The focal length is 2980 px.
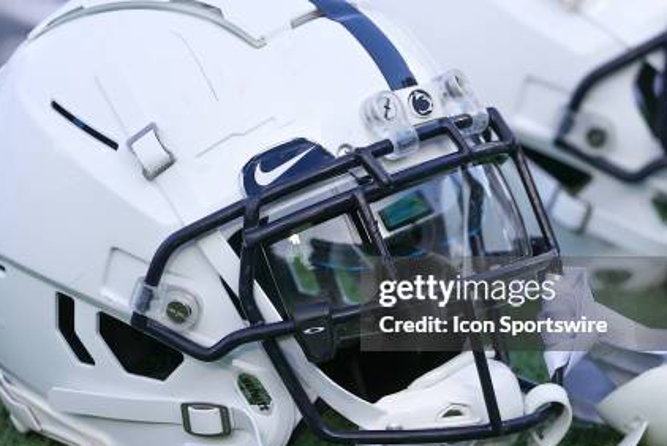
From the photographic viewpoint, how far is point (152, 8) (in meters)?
4.30

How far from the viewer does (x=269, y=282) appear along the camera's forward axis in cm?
397

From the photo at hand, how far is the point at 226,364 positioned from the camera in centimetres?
409

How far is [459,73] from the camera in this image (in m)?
4.30

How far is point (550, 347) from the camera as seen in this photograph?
14.3ft

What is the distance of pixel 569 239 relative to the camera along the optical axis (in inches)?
229

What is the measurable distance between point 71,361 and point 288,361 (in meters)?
0.47

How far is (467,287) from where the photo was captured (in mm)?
3949

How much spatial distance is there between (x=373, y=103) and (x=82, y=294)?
1.66ft

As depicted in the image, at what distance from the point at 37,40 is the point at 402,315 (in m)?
0.80

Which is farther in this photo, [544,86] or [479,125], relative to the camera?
[544,86]

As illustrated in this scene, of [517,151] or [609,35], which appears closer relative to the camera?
[517,151]

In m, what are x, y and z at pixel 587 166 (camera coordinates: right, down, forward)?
(0.48, -0.11, 5.66)

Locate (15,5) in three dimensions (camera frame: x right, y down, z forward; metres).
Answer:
(-0.73, -0.50, 6.79)

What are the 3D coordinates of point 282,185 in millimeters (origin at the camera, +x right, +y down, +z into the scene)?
(-67, -48, 3886)

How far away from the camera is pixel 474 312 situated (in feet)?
13.0

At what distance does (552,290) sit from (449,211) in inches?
21.0

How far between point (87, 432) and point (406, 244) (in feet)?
1.96

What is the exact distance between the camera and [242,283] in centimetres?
389

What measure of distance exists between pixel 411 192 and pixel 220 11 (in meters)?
0.42

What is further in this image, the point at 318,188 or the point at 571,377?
the point at 571,377
